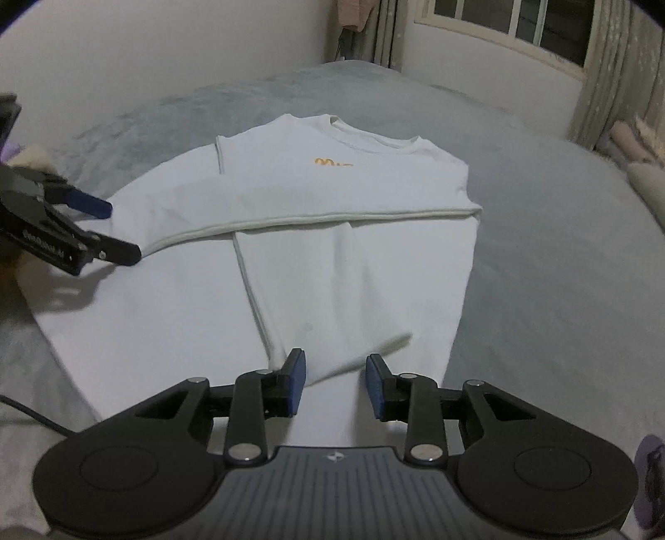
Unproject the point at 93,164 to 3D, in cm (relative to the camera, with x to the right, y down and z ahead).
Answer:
(-35.9, -18.3, 32.6)

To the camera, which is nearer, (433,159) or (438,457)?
(438,457)

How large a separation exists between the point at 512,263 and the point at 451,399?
219 mm

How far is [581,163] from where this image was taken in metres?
0.678

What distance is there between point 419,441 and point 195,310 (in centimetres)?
16.0

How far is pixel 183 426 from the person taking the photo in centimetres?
6.1

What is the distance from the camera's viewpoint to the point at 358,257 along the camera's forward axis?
0.739 ft

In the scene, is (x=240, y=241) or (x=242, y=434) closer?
(x=242, y=434)

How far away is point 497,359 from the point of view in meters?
0.179

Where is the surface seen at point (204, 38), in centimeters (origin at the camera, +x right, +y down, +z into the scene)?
(-68.0, -129.6, 110.4)

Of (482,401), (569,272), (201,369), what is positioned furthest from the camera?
(569,272)

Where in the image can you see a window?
(519, 25)

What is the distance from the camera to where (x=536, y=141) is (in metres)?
0.709

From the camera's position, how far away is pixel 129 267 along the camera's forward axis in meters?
0.199

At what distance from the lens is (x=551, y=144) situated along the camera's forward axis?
2.440 feet

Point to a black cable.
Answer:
[25, 411]

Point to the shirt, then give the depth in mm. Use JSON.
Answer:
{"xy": [374, 175], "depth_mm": 327}

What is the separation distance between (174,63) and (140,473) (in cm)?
168.7

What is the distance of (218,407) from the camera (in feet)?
0.283

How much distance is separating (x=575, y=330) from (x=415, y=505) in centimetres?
25.2
